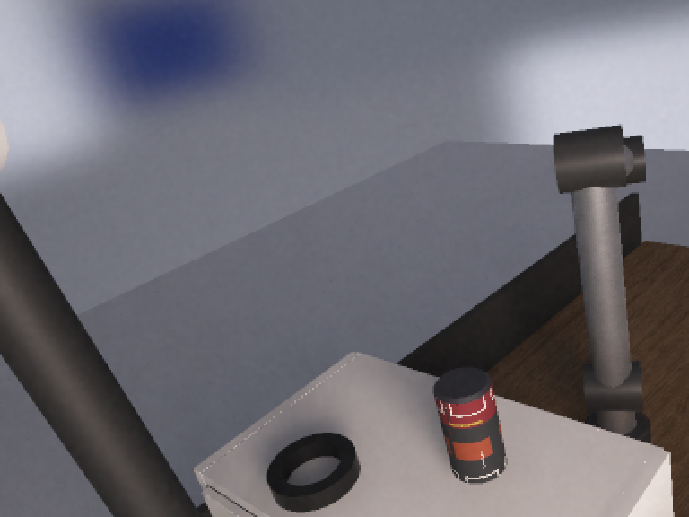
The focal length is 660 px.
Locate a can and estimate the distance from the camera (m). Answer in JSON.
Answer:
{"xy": [470, 424], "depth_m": 0.705}

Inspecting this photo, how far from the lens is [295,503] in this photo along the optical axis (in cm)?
78.0

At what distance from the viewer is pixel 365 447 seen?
85.8 cm

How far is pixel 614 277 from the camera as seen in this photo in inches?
37.88

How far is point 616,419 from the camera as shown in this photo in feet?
3.553

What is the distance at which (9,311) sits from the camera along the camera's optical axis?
34.7 centimetres

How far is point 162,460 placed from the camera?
0.406 meters

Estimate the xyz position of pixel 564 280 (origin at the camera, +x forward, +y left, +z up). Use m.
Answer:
(1.603, -0.549, -0.056)

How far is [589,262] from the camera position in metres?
0.961

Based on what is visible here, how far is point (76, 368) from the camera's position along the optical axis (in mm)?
366

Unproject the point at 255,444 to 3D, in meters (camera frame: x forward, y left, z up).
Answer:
(0.931, 0.120, -0.257)
